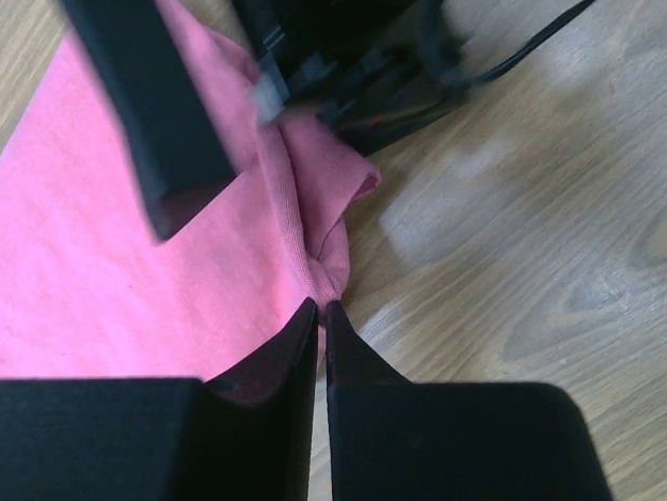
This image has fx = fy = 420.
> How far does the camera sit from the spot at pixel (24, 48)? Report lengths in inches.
Somewhere near 10.4 inches.
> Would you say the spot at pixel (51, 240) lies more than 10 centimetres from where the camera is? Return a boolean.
True
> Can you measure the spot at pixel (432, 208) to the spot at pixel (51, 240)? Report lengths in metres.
Roughly 0.203 metres in a straight line.
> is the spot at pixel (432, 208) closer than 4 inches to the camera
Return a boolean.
False
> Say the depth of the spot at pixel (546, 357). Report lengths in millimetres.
I'd estimate 181 millimetres.
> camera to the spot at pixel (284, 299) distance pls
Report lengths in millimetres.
Roughly 195 millimetres.
